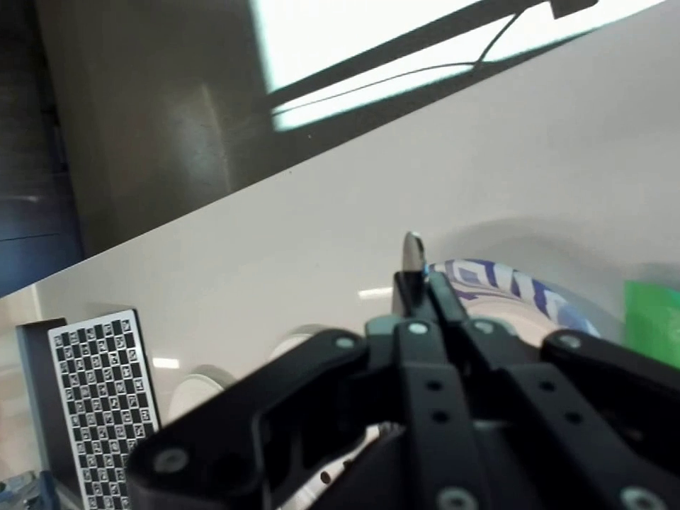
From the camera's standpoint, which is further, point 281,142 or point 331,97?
point 281,142

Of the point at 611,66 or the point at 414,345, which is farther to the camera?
the point at 611,66

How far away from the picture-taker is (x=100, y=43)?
2.87 metres

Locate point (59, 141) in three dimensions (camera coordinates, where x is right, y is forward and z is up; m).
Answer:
(-1.957, 3.566, 0.793)

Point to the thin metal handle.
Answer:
(414, 248)

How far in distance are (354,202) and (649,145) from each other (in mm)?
181

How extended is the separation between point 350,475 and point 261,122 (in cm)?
186.9

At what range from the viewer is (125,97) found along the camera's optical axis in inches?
107.02

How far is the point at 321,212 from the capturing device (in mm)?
384

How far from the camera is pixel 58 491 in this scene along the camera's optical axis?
1.26 meters

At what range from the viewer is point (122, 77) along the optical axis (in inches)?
106.27

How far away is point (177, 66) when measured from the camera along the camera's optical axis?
2263 mm

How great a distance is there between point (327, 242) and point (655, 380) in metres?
0.29

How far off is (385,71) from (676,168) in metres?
1.28

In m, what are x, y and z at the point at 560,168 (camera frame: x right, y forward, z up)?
(0.105, 0.251, 0.041)

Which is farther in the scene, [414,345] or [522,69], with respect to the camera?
[522,69]

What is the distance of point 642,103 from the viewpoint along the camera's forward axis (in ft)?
0.73

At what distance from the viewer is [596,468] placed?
0.07 m
